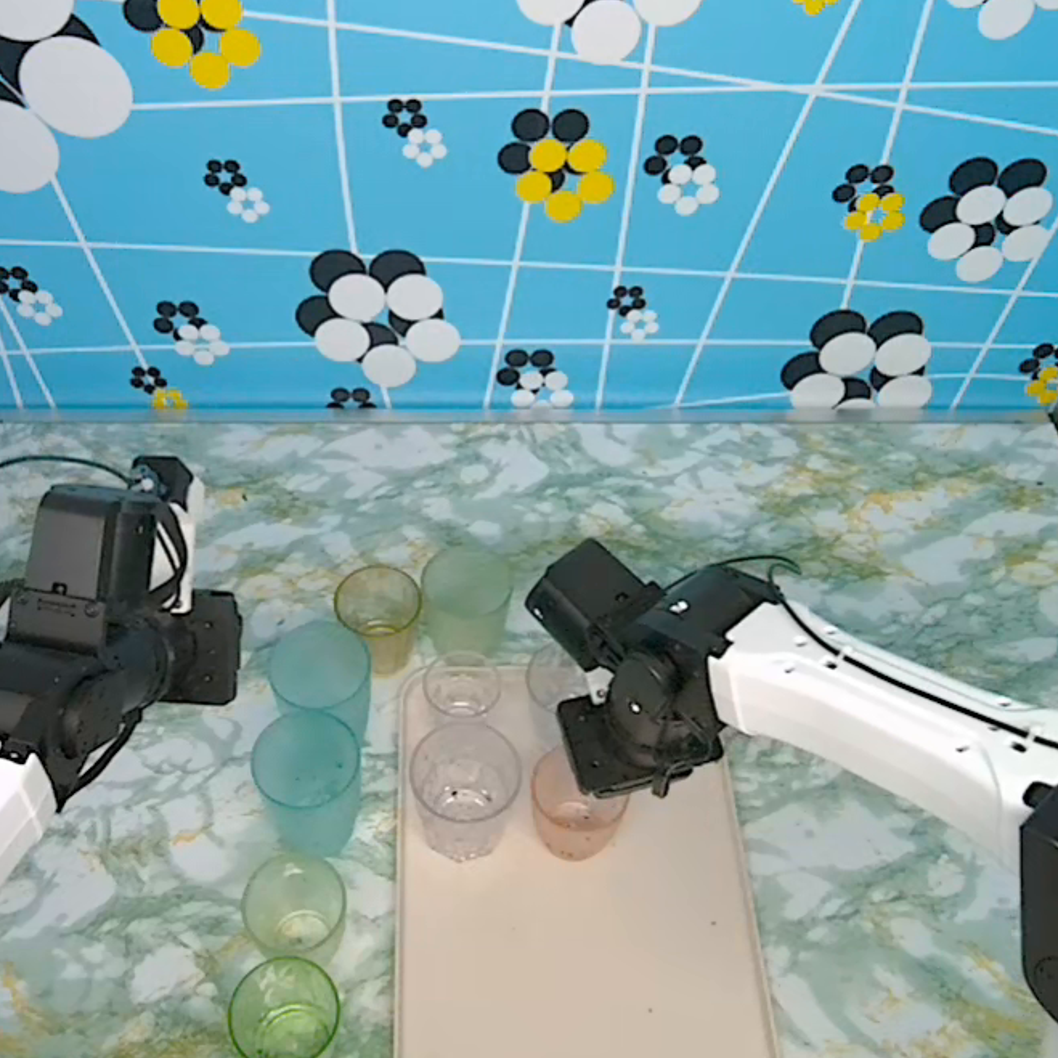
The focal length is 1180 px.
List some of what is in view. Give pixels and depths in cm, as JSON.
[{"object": "large clear plastic cup", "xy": [463, 784], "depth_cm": 95.0}, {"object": "amber yellow plastic cup", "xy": [381, 602], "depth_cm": 103.4}, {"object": "pale green plastic cup", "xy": [291, 904], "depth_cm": 89.7}, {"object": "bright green plastic cup", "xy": [283, 1013], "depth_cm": 85.3}]
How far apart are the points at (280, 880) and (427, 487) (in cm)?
45.3
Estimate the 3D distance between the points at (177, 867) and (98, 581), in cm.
41.5
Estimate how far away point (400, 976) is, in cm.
85.6
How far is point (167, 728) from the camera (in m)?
1.005
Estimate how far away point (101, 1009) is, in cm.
85.8
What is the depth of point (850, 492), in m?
1.167
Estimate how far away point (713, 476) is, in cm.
118.4
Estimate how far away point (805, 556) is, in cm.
111.8
